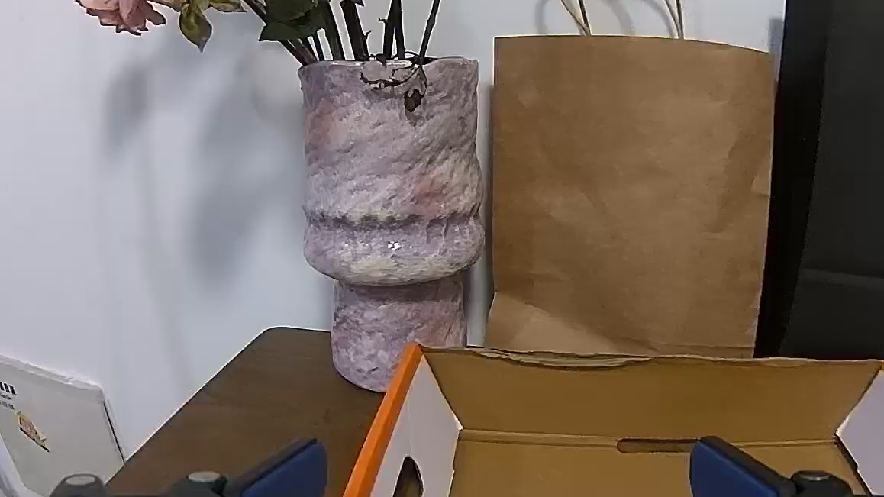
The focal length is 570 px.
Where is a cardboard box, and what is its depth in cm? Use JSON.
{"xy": [570, 447], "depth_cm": 36.3}
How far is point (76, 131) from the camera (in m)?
0.502
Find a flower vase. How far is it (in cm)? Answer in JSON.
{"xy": [391, 158], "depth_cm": 33.9}
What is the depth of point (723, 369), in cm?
34.4
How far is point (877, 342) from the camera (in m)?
0.344
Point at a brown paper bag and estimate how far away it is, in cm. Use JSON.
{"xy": [629, 148], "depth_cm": 37.7}
